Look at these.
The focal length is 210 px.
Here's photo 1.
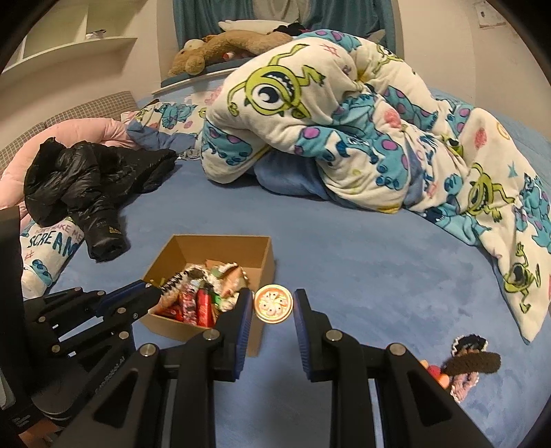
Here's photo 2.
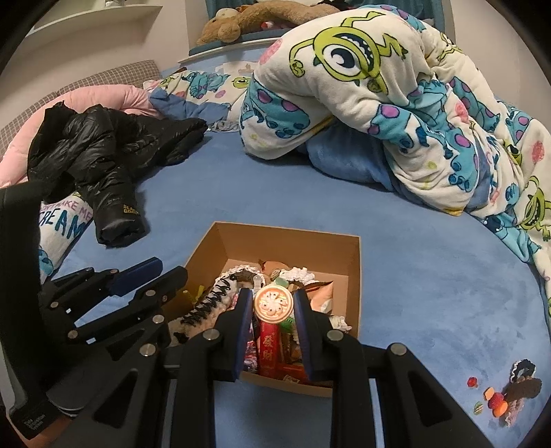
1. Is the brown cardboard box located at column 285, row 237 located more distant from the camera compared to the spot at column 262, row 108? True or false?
False.
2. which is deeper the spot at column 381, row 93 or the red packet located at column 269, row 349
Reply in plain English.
The farther one is the spot at column 381, row 93.
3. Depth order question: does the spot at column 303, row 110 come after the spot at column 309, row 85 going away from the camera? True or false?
True.
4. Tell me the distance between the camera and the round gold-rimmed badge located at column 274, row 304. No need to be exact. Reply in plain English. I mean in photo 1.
About 123 mm.
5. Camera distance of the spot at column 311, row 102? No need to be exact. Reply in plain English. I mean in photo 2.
The camera is 386 mm from the spot at column 311, row 102.
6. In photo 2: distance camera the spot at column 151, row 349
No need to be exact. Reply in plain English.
I'd say 66 mm.
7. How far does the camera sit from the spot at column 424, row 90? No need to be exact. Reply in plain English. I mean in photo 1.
Estimated at 413 mm.
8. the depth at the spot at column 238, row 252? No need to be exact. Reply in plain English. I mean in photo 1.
Approximately 382 mm.
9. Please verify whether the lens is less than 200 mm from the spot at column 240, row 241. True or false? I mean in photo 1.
False.
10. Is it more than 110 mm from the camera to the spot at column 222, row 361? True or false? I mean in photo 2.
False.
